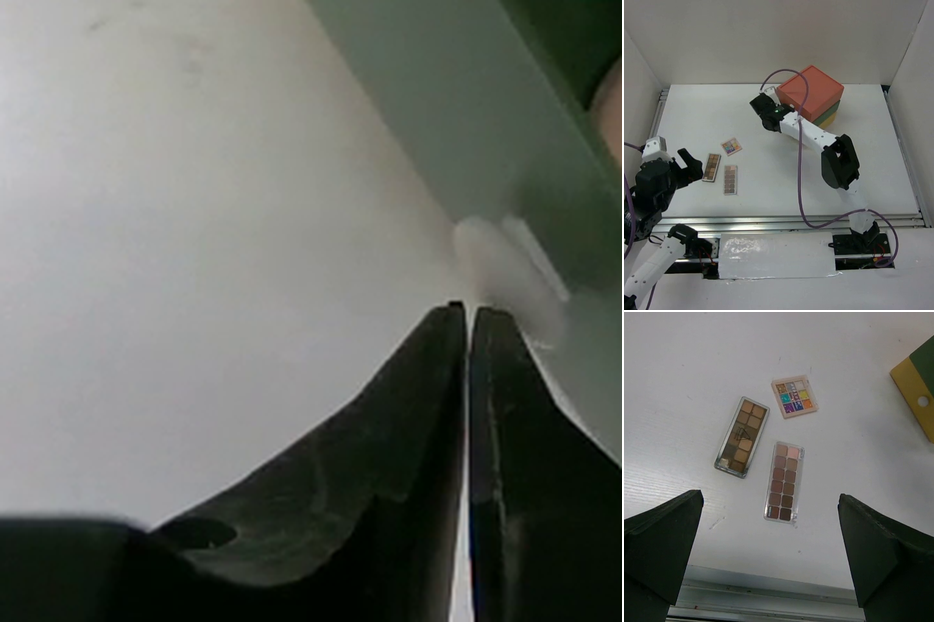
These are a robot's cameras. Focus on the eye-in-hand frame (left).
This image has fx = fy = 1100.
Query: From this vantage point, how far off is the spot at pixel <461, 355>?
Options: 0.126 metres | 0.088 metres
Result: 0.126 metres
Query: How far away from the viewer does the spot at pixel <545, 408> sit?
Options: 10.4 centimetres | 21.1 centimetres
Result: 10.4 centimetres
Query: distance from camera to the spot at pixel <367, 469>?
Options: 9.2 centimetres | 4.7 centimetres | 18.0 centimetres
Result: 9.2 centimetres
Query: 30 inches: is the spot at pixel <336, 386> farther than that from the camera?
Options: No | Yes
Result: No
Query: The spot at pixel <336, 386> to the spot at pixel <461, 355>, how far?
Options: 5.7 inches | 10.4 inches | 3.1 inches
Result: 5.7 inches
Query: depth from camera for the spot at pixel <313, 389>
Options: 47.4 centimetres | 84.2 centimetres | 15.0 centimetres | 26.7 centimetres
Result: 26.7 centimetres
